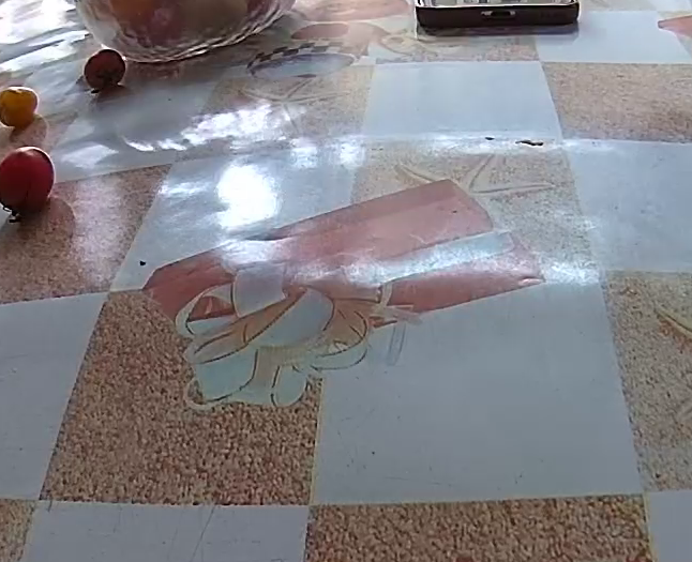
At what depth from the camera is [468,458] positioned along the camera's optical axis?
126mm

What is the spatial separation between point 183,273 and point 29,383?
5.2cm

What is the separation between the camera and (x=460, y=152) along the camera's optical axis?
8.03 inches

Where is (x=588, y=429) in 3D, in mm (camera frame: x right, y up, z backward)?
(50, -30, -126)

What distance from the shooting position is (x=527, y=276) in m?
0.160

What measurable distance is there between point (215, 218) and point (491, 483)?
11.7 centimetres

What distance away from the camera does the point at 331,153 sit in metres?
0.213

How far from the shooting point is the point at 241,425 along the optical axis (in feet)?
0.462

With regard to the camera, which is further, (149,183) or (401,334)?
(149,183)

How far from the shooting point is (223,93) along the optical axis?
0.855 feet

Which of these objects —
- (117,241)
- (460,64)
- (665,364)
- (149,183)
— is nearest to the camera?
(665,364)

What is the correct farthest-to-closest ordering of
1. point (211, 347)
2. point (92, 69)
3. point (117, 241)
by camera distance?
point (92, 69) → point (117, 241) → point (211, 347)

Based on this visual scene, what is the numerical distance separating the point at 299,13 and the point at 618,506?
0.284 meters

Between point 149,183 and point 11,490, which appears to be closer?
point 11,490

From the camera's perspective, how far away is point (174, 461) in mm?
137

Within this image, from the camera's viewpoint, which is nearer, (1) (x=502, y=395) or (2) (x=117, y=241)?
(1) (x=502, y=395)

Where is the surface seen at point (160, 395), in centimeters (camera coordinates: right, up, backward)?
(-4.4, -2.5, -15.1)

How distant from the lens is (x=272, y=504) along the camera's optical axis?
4.95 inches

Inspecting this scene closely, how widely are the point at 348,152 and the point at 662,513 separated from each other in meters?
0.147

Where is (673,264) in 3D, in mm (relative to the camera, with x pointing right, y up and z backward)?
(84, 6, -157)

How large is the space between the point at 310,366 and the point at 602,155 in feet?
0.379

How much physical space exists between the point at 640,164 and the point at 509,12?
0.123 meters

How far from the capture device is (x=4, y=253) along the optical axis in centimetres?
20.8
